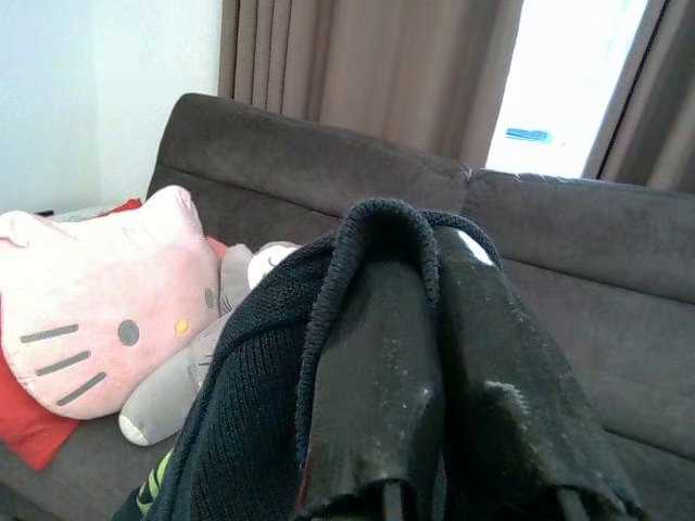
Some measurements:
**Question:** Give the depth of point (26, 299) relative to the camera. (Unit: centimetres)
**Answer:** 64.3

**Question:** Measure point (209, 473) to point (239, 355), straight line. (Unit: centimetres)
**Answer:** 2.3

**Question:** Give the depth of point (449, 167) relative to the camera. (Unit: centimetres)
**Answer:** 101.8

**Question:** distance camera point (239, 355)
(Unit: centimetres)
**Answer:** 8.9

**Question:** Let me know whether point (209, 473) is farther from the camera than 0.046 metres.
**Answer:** Yes

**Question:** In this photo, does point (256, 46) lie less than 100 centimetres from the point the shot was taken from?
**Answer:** No

